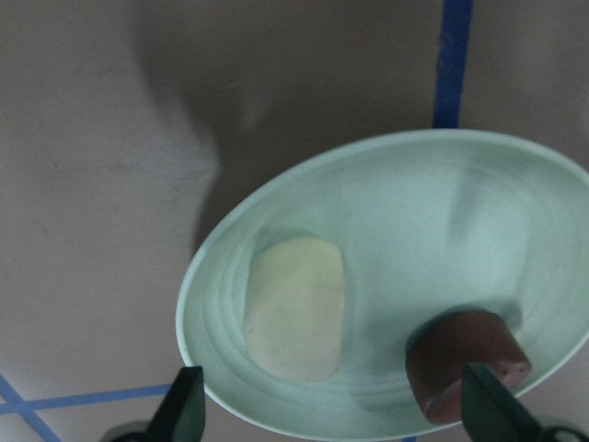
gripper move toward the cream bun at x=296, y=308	Left 1.3 cm / up 2.3 cm / forward 0.9 cm.
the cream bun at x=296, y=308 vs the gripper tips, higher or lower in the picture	Higher.
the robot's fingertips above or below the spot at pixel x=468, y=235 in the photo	Below.
